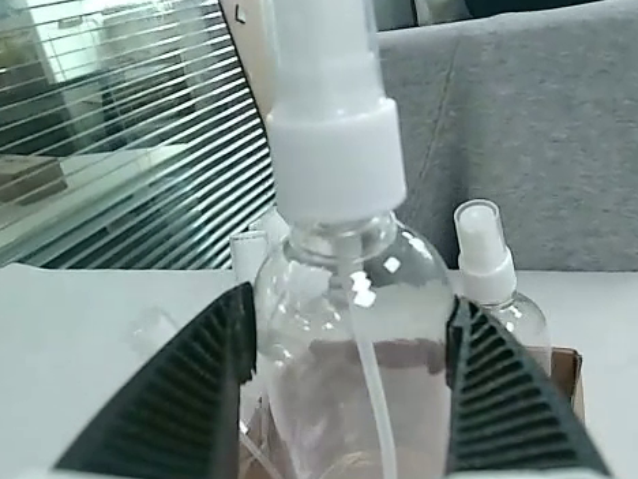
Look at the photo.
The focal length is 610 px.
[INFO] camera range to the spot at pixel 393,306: 12 cm
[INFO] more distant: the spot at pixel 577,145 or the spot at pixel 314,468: the spot at pixel 577,145
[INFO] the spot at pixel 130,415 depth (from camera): 9 cm
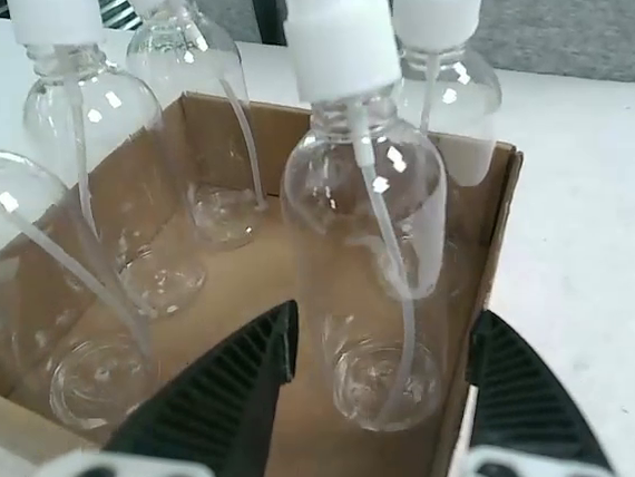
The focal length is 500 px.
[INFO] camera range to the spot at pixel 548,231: 24 cm
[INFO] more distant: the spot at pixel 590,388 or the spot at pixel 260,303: the spot at pixel 260,303
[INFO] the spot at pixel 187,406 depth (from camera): 9 cm
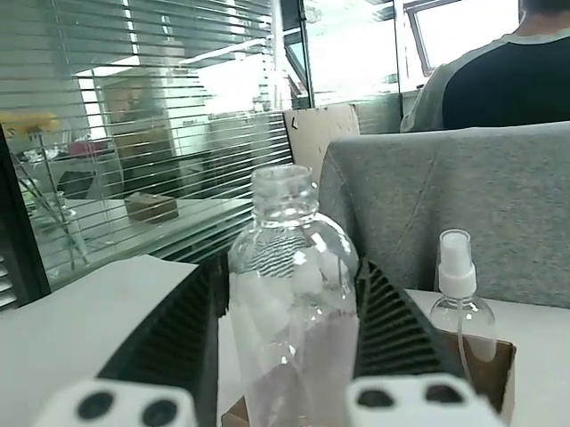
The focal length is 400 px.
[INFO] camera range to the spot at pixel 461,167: 48 cm
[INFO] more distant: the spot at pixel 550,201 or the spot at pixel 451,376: the spot at pixel 550,201
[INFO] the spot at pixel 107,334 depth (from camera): 51 cm
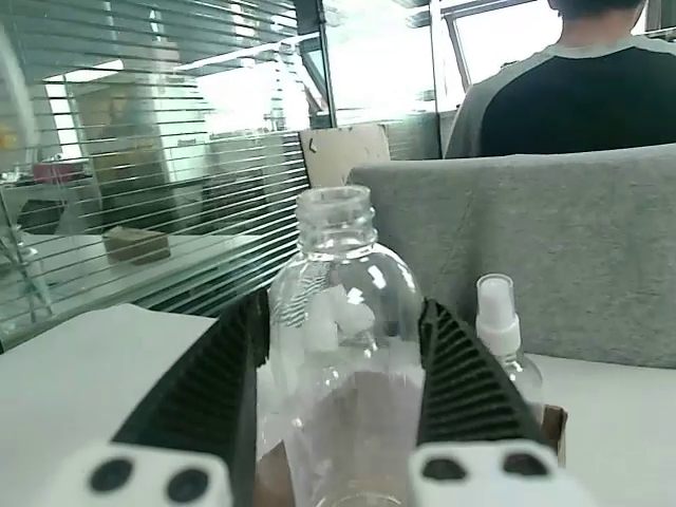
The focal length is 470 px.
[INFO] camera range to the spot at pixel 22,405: 55 cm
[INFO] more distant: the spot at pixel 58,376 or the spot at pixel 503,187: the spot at pixel 58,376
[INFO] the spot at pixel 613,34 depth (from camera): 70 cm
